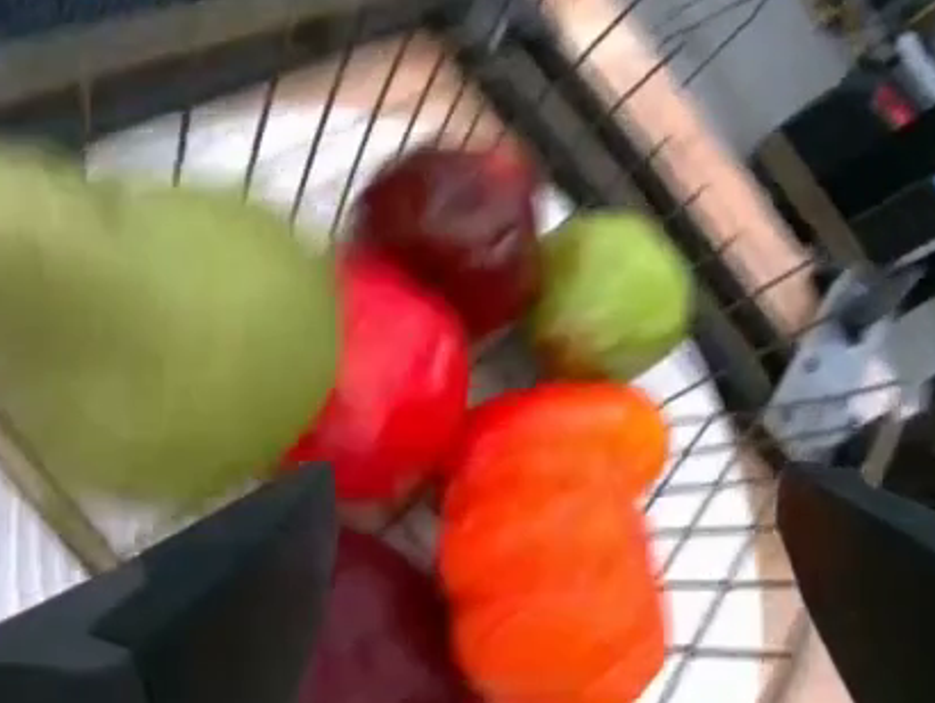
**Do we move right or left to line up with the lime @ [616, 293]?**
right

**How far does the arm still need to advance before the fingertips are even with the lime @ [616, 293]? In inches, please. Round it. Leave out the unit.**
7

